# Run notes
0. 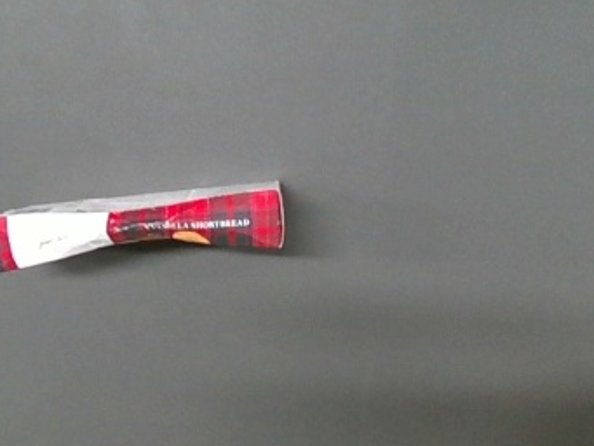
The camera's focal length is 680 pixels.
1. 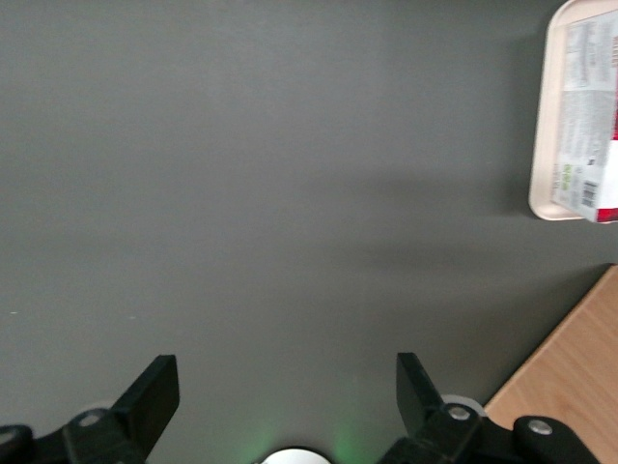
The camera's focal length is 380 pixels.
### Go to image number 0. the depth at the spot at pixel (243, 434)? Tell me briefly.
Looks like 60.1 centimetres.

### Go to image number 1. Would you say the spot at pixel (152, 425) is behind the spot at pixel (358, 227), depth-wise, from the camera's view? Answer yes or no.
No

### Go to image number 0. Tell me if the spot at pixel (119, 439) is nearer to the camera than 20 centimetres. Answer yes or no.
No

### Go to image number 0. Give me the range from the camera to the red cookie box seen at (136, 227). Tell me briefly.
Close to 45.4 centimetres.

